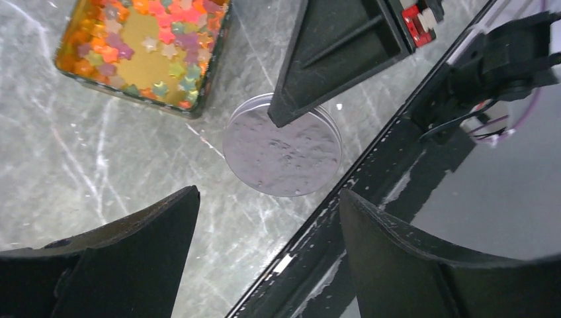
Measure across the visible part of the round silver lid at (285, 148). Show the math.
True size ≈ 8.1 cm
Opposite edges: (225, 130), (338, 164)
Size in the image = √((338 − 225)² + (164 − 130)²) = 118 px
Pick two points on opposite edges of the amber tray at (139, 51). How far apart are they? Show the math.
True size ≈ 18.4 cm
Opposite edges: (70, 17), (217, 61)
Size in the image = √((217 − 70)² + (61 − 17)²) = 153 px
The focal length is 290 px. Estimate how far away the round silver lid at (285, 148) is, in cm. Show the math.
Distance from the camera = focal length × true size ÷ size in the image = 290 × 8.1 ÷ 118 = 19.9 cm
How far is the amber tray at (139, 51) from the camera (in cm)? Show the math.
Distance from the camera = focal length × true size ÷ size in the image = 290 × 18.4 ÷ 153 = 34.9 cm
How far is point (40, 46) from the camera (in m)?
0.376
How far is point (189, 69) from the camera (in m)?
0.391
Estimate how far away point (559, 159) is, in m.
0.480
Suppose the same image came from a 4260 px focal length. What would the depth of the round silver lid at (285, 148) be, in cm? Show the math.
Distance from the camera = focal length × true size ÷ size in the image = 4260 × 8.1 ÷ 118 = 292.4 cm
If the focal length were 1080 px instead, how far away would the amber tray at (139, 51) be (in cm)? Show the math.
Distance from the camera = focal length × true size ÷ size in the image = 1080 × 18.4 ÷ 153 = 129.9 cm
